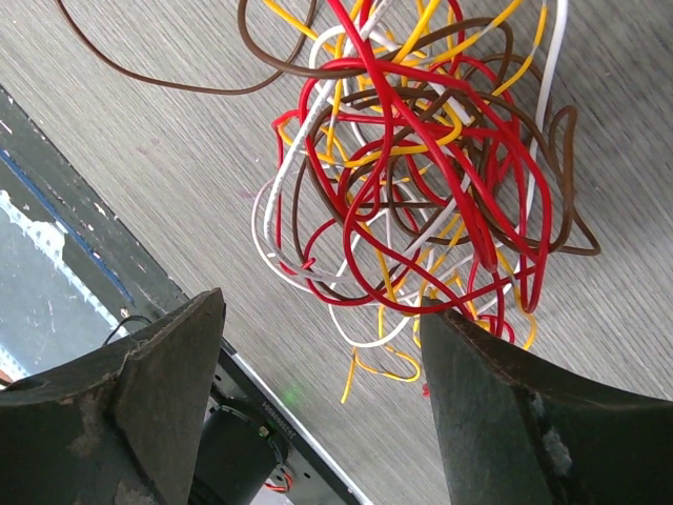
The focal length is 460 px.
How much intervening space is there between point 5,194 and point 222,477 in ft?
0.92

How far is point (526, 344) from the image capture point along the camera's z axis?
0.19 m

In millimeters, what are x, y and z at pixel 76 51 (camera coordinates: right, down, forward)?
(-138, -107, 237)

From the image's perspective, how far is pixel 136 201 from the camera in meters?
0.28

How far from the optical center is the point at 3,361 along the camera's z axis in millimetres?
656

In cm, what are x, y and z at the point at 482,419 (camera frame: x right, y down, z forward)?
(2.9, 3.3, 9.0)

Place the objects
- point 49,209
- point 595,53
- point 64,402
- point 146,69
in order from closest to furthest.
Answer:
point 64,402 → point 595,53 → point 146,69 → point 49,209

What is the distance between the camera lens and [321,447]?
0.33 metres

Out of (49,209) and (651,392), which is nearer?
(651,392)

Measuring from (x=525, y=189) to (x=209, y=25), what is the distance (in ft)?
0.47

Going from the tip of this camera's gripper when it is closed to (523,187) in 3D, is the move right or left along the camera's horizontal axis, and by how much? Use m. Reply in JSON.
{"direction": "right", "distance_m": 0.066}

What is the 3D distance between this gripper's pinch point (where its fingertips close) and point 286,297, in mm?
111

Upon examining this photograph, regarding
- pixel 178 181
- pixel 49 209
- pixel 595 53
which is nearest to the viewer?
pixel 595 53

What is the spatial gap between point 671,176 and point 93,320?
42.8cm

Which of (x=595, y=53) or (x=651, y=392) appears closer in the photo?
(x=595, y=53)

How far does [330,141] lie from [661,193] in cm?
10.9

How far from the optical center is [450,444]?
113mm

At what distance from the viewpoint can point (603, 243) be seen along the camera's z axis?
15.7 cm

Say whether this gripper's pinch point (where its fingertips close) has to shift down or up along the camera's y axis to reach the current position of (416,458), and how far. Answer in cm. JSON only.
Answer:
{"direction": "down", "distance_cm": 10.8}

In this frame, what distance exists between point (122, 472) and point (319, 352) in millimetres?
196

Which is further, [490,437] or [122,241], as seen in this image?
[122,241]

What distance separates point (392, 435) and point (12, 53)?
325 mm

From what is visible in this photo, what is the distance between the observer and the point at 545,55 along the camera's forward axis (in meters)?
0.14

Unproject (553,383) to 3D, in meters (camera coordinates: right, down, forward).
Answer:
(0.037, 0.022, 0.077)

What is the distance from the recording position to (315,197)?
20.8 cm

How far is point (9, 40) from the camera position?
10.25 inches

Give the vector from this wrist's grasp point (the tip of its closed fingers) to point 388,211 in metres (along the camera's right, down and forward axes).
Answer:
(0.026, -0.033, 0.031)
